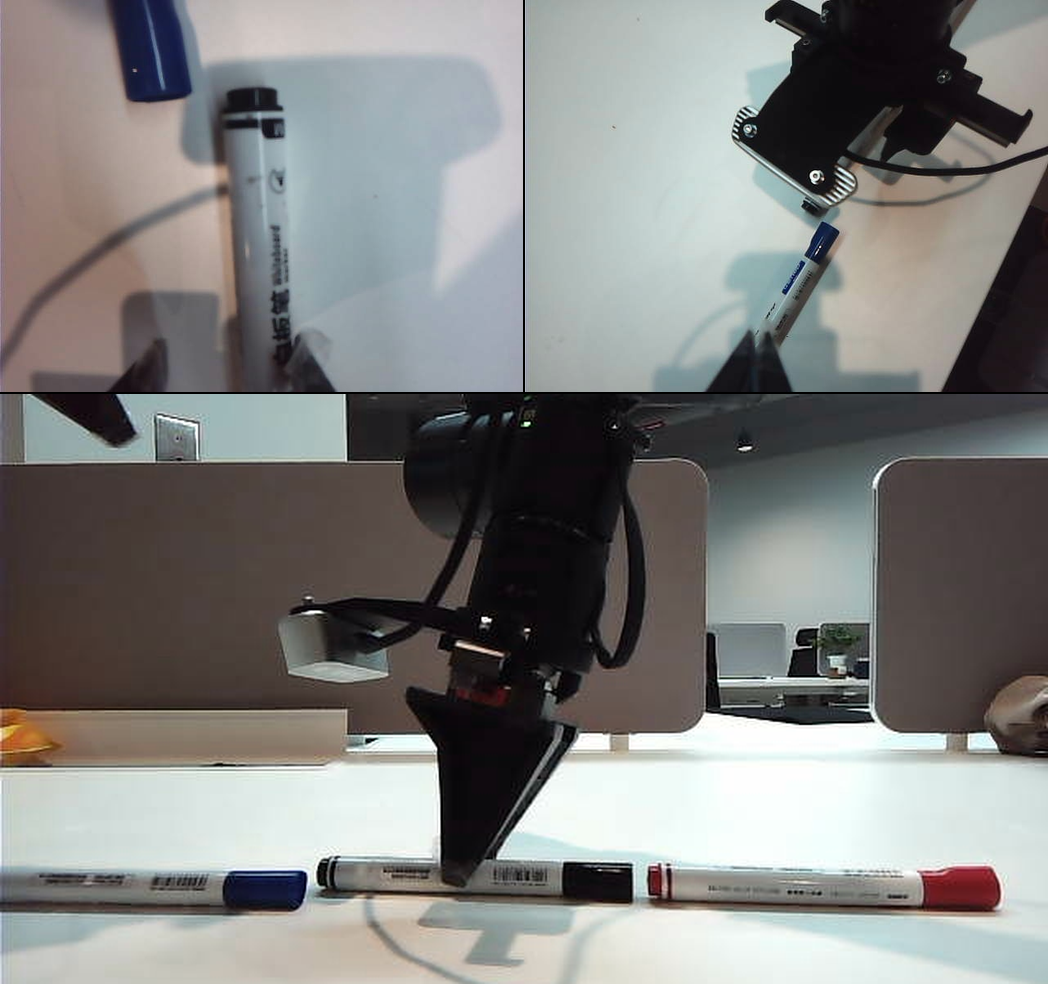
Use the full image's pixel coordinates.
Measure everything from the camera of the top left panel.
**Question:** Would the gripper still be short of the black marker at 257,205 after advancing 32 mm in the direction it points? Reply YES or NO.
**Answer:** NO.

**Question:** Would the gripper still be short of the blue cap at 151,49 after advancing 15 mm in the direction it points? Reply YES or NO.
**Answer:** YES.

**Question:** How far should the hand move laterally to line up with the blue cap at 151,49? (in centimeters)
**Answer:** Left 1.9 cm.

